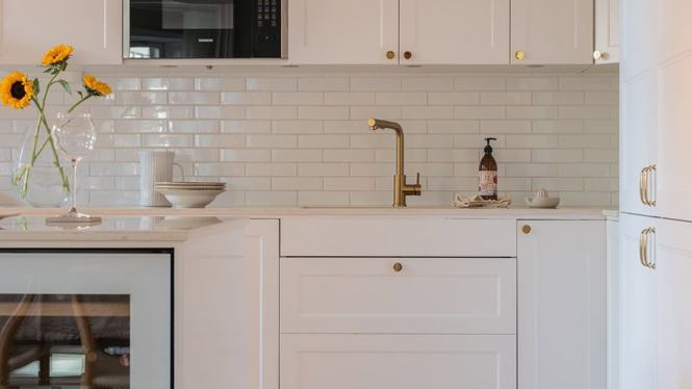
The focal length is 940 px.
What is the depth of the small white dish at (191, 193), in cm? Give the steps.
Edges: (156, 190), (225, 190)
Physical size ≈ 25.6 cm
Apparent size = 225 - 156 = 69 px
Distance from the camera = focal length × physical size / apparent size = 940 × 25.6 / 69 = 348.8 cm
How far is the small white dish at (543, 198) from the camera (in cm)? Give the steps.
Edges: (527, 199), (560, 199)
Physical size ≈ 12.6 cm
Apparent size = 560 - 527 = 33 px
Distance from the camera = focal length × physical size / apparent size = 940 × 12.6 / 33 = 358.9 cm
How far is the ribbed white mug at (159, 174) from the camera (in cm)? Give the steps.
Edges: (158, 149), (158, 207)
Physical size ≈ 23.0 cm
Apparent size = 207 - 149 = 58 px
Distance from the camera = focal length × physical size / apparent size = 940 × 23.0 / 58 = 372.8 cm
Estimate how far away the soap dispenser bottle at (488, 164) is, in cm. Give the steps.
Edges: (488, 137), (488, 200)
Physical size ≈ 24.4 cm
Apparent size = 200 - 137 = 63 px
Distance from the camera = focal length × physical size / apparent size = 940 × 24.4 / 63 = 364.1 cm
